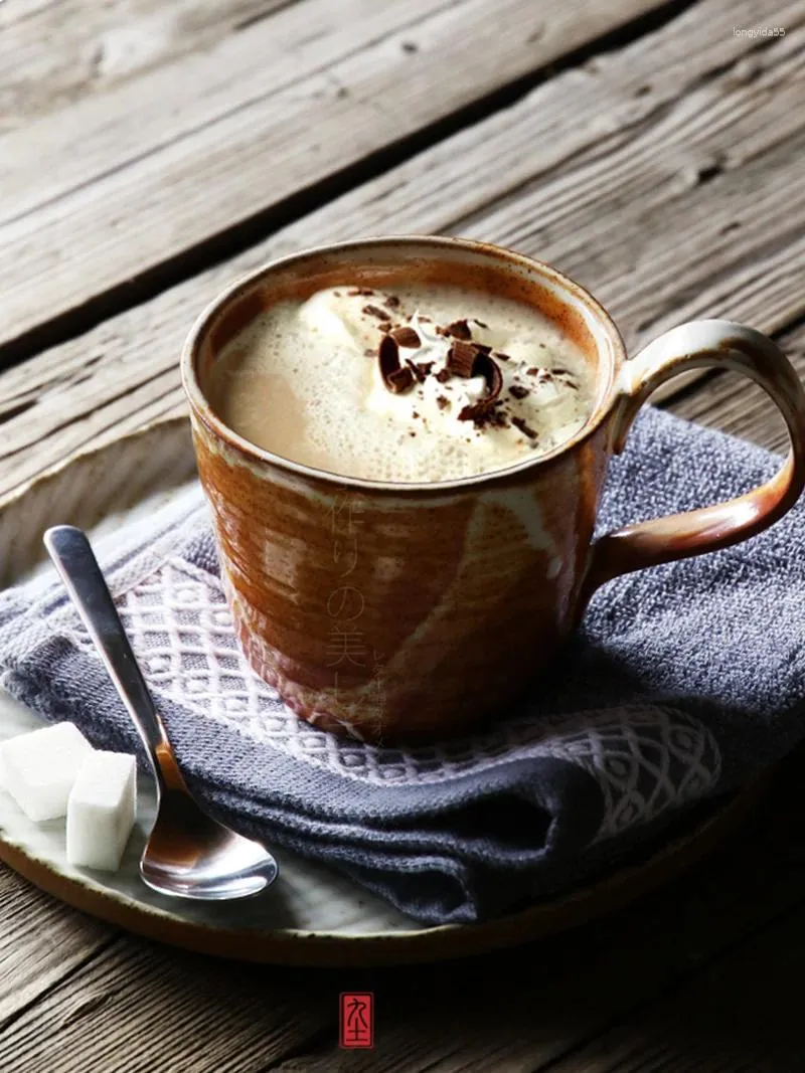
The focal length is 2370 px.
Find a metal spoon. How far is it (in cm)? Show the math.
Pixel: (179, 816)
Edges: (57, 526), (221, 896)
Size in pixels = sqrt((221 - 57)**2 + (896 - 526)**2) = 405 px
True size ~ 8.7 cm
Depth = focal length * true size / size in pixels = 2370 * 8.7 / 405 = 50.9 cm
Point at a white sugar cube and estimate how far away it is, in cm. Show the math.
Pixel: (101, 811)
Edges: (91, 867), (113, 752)
Size in pixels = sqrt((113 - 91)**2 + (867 - 752)**2) = 117 px
True size ~ 2.5 cm
Depth = focal length * true size / size in pixels = 2370 * 2.5 / 117 = 50.6 cm
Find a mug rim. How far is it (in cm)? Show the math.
Pixel: (395, 485)
Edges: (182, 372), (624, 356)
Size in pixels = sqrt((624 - 182)**2 + (372 - 356)**2) = 442 px
True size ~ 9.7 cm
Depth = focal length * true size / size in pixels = 2370 * 9.7 / 442 = 52.0 cm
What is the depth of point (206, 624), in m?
0.561
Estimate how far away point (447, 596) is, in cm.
50.6
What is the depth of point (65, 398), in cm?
67.1
